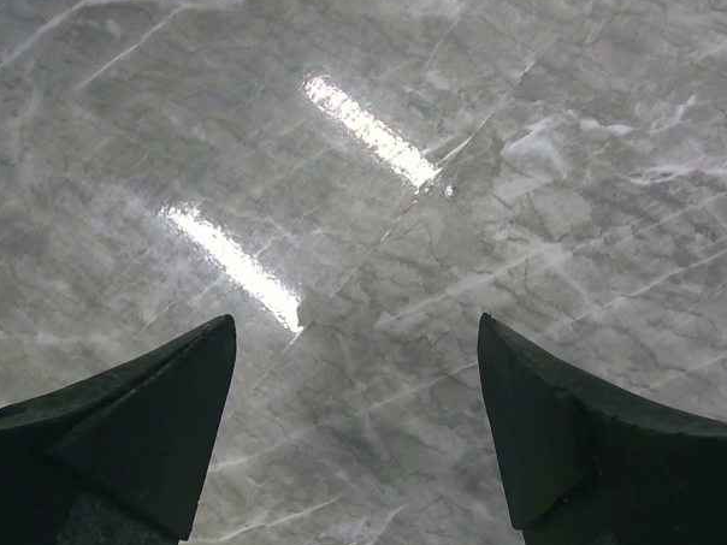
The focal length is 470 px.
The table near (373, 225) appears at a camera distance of 0.186 metres.
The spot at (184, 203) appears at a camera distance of 0.198 metres.
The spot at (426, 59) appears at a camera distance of 0.182 metres.
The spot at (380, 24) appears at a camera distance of 0.184 metres.
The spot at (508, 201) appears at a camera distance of 0.179 metres.
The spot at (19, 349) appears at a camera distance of 0.211 metres.
